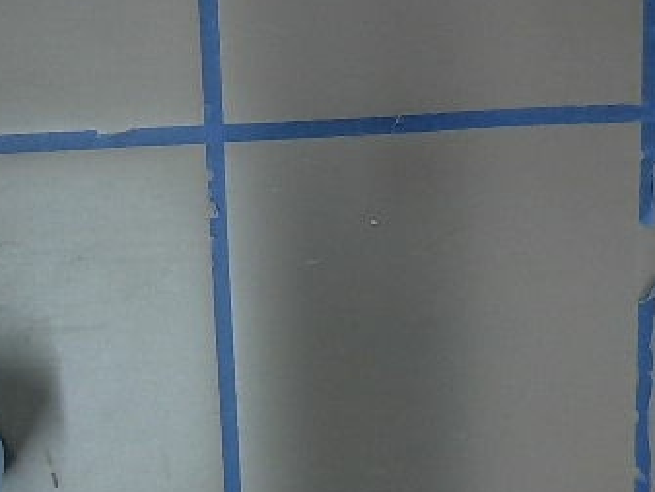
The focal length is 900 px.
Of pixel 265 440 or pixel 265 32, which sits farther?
pixel 265 440

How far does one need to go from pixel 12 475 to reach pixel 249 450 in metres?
0.140

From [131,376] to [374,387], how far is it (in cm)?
14.1

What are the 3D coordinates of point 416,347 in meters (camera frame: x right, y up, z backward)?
(0.051, -0.058, -0.525)

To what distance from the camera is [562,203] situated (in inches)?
20.51

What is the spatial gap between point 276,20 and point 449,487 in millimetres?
287

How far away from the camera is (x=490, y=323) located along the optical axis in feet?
1.728

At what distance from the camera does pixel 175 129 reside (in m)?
0.494

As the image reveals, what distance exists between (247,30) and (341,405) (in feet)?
0.719

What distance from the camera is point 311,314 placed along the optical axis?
516 mm

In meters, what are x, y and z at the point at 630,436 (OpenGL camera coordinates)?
(0.177, -0.112, -0.544)

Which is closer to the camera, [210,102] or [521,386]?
[210,102]

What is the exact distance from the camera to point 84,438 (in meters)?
0.514

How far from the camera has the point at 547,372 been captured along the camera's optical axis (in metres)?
0.534

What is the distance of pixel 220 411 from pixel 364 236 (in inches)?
5.16

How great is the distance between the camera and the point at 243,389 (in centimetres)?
51.8

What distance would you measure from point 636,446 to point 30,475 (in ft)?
1.170

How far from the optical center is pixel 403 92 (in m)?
0.504

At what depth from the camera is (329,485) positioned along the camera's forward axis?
53.1 cm

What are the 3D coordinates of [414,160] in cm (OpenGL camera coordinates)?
(4.8, 4.8, -50.9)
